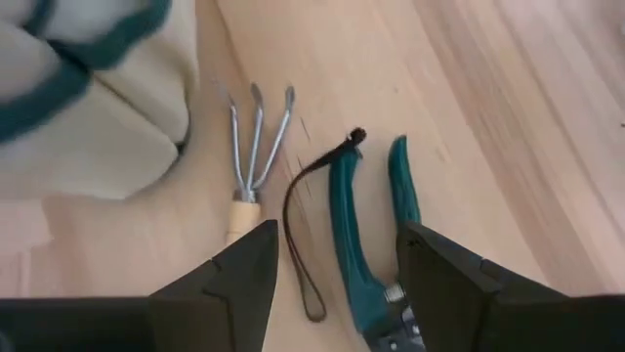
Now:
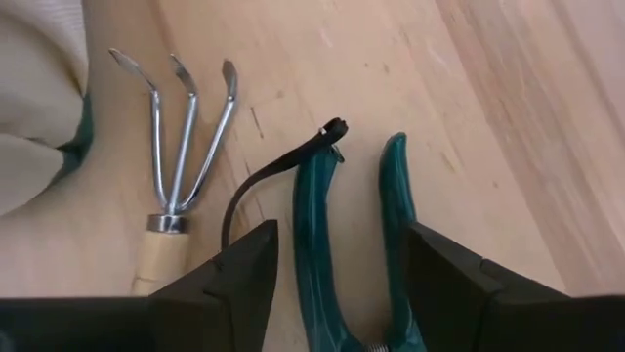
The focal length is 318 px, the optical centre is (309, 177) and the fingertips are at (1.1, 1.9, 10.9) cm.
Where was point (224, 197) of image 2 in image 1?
[283, 180]
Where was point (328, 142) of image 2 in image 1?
[351, 146]
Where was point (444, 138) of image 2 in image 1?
[437, 136]
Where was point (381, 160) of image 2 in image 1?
[389, 156]
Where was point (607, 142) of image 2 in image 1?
[555, 141]
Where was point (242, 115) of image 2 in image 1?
[294, 123]
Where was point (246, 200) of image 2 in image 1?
[299, 186]
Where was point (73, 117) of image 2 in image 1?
[184, 123]
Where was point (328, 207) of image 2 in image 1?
[354, 191]
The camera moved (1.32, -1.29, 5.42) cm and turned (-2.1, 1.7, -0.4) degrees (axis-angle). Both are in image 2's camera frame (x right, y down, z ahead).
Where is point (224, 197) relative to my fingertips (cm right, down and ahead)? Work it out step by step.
Match in image 1: (283, 180)
Lens distortion: small
With the camera's turn undone = (283, 180) rotated by (2.1, -1.7, 0.4) degrees = (273, 168)
Shift in x = 273 − 224 = 49 px
Pixels from centre = 273 − 309 = -36 px
Depth = (focal length × move right − pixels from centre × move ahead) ÷ shift = (318 × 1.32 − (-36) × 5.42) ÷ 49 = (419.76 − (-195.12)) ÷ 49 = 614.88 ÷ 49 = 12.5 cm
Right of the camera = (x − centre x) × depth ÷ focal length = (224 − 309) × 12.5 ÷ 318 = -3.3 cm
Down from the camera = (y − centre y) × depth ÷ focal length = (197 − 177) × 12.5 ÷ 318 = 0.8 cm
Offset = (right, down, depth) − fingertips = (-3.3, 0.8, 12.5) − (1.1, 1.9, 10.9) = (-4.4, -1.1, 1.6) cm
Is that point where the fingertips would close? no
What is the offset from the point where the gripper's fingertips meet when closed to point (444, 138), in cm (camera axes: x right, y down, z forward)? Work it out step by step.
Match in image 1: (437, 136)
Lens distortion: small
With the camera's turn undone = (437, 136) rotated by (2.1, -1.7, 0.4) degrees = (427, 125)
Shift in x = 427 − 444 = -17 px
Pixels from centre = 427 − 309 = 118 px
Depth = (focal length × move right − pixels from centre × move ahead) ÷ shift = (318 × 1.32 − 118 × 5.42) ÷ (-17) = (419.76 − 639.56) ÷ (-17) = -219.8 ÷ (-17) = 12.9 cm
Right of the camera = (x − centre x) × depth ÷ focal length = (444 − 309) × 12.9 ÷ 318 = 5.5 cm
Down from the camera = (y − centre y) × depth ÷ focal length = (138 − 177) × 12.9 ÷ 318 = -1.6 cm
Offset = (right, down, depth) − fingertips = (5.5, -1.6, 12.9) − (1.1, 1.9, 10.9) = (4.4, -3.5, 2.0) cm
Is that point where the fingertips would close? no
